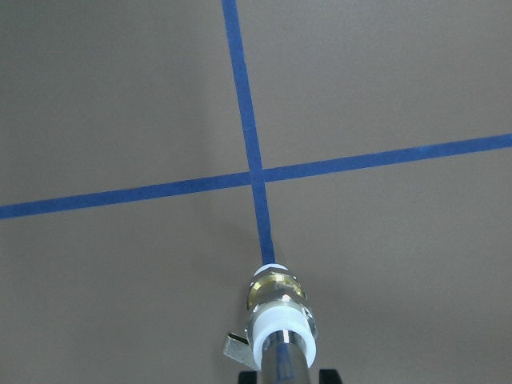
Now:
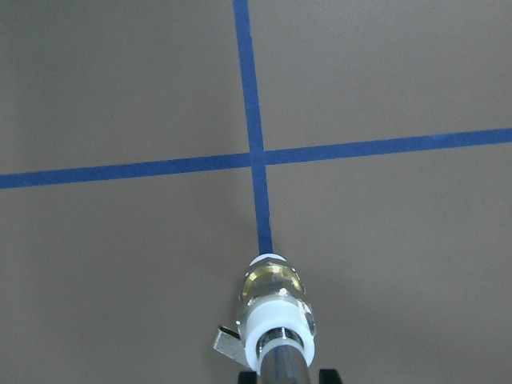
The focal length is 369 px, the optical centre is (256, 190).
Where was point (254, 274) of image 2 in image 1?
[258, 284]
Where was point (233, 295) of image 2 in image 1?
[239, 303]
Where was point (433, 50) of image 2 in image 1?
[415, 68]
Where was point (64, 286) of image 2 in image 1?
[80, 305]
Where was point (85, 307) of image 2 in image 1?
[101, 323]
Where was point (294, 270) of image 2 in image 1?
[295, 277]
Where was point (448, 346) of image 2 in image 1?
[441, 340]
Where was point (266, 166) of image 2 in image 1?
[266, 183]
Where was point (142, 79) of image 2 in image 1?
[144, 107]
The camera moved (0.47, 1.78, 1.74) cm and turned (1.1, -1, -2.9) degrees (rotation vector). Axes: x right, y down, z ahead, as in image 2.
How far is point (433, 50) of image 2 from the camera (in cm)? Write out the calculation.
Same point in image 1: (415, 68)
Lens distortion: small
Corrected for the turn = (415, 68) rotated by (-1.1, 1, 2.9) degrees = (428, 83)
Shift in y = 83 - 50 = 33 px
Pixels from centre = 83 - 190 = -107 px
Depth = (focal length * move down - pixels from centre * move ahead) / shift = (369 * 1.78 - (-107) * 1.74) / 33 = (656.82 - (-186.18)) / 33 = 843 / 33 = 25.5 cm
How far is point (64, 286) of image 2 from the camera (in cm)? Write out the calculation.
Same point in image 1: (80, 305)
Lens distortion: small
Corrected for the turn = (80, 305) rotated by (-1.1, 1, 2.9) degrees = (81, 303)
Shift in x = 81 - 64 = 17 px
Pixels from centre = 81 - 256 = -175 px
Depth = (focal length * move right - pixels from centre * move ahead) / shift = (369 * 0.47 - (-175) * 1.74) / 17 = (173.43 - (-304.5)) / 17 = 477.93 / 17 = 28.1 cm
